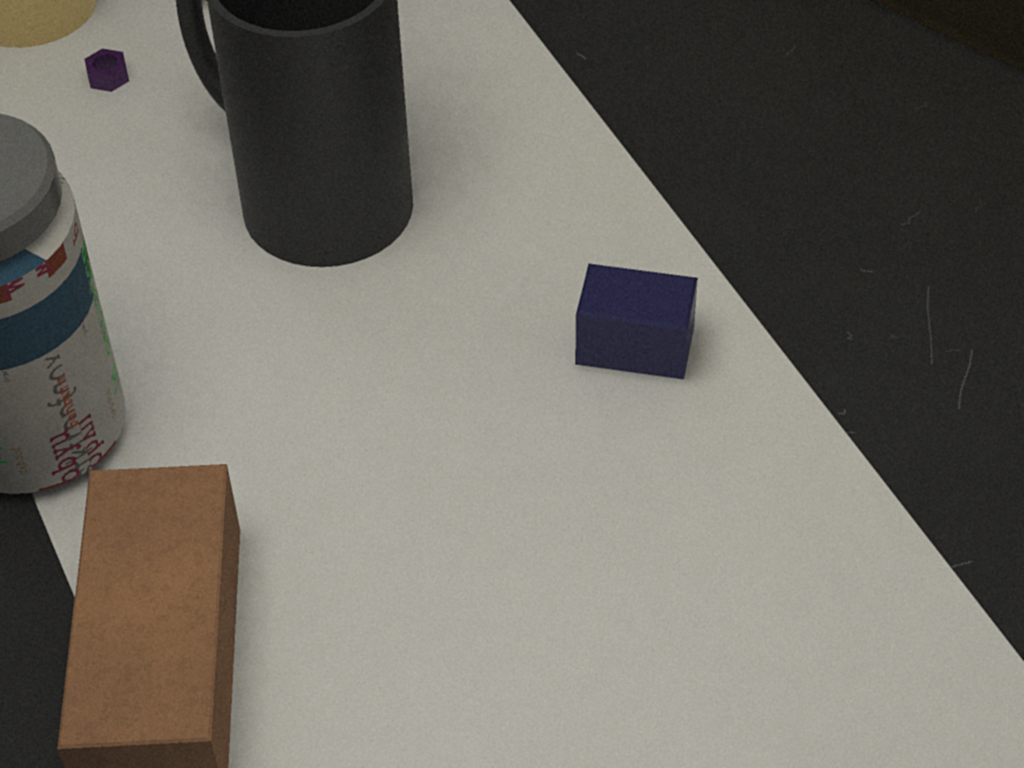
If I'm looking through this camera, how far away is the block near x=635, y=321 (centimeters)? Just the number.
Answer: 69
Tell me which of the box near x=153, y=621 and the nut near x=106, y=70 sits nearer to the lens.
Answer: box
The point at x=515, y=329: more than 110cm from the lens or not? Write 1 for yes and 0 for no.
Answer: 0
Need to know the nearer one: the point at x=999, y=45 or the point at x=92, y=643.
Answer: point at x=92, y=643
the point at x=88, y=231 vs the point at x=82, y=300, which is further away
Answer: point at x=88, y=231
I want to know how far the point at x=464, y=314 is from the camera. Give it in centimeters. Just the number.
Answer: 73
